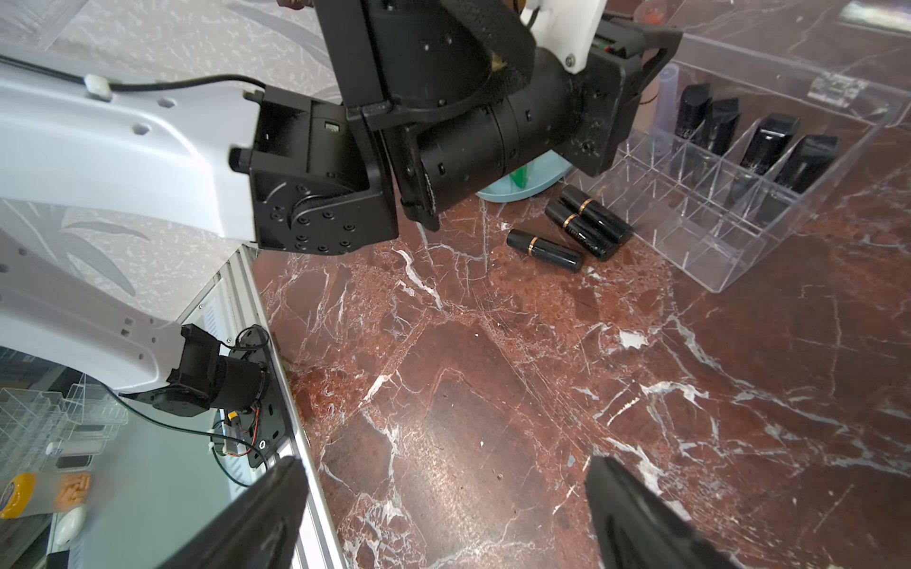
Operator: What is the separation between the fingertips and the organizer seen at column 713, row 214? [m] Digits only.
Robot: 0.314
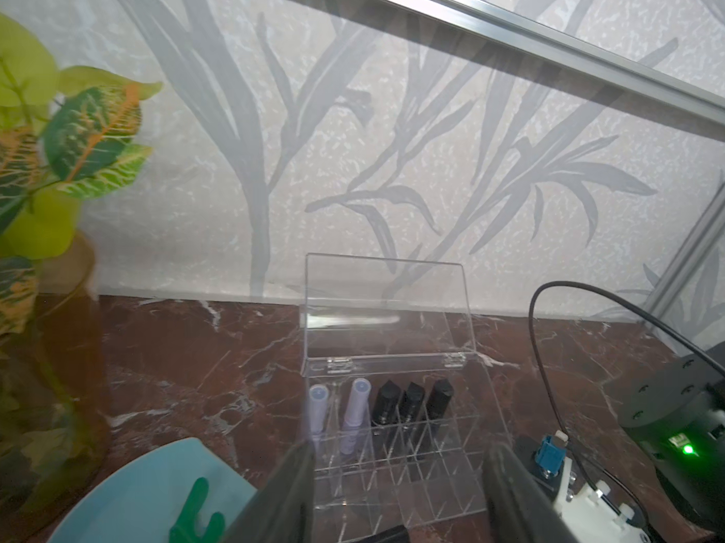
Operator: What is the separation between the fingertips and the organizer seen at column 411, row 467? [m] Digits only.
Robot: 0.284
